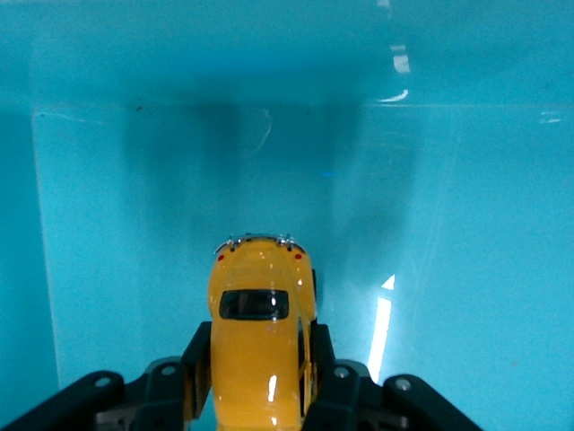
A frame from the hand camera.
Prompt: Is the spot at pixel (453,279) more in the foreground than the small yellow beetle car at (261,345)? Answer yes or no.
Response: No

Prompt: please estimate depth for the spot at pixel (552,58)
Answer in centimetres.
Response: 10.4 cm

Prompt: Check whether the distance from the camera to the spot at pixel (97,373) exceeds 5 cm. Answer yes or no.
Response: Yes

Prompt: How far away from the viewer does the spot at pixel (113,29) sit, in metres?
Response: 0.101 m

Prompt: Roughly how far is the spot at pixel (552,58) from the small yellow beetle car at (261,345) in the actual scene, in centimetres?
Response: 13.3 cm

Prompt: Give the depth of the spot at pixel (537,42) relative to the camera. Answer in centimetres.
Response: 9.4 cm

